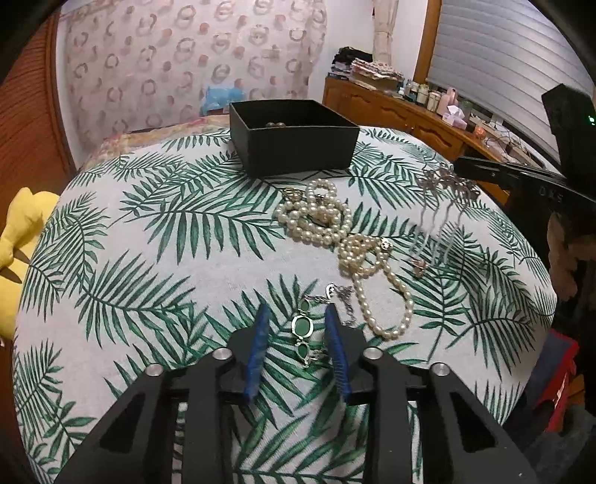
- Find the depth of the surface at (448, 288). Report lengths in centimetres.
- 16.6 centimetres
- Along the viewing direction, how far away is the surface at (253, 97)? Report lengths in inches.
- 66.3 inches
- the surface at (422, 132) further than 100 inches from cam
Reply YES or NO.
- NO
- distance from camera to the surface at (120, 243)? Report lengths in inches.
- 6.2 inches
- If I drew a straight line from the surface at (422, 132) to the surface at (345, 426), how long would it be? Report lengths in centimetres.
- 153.8 centimetres
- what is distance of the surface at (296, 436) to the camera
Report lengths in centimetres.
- 9.2 centimetres
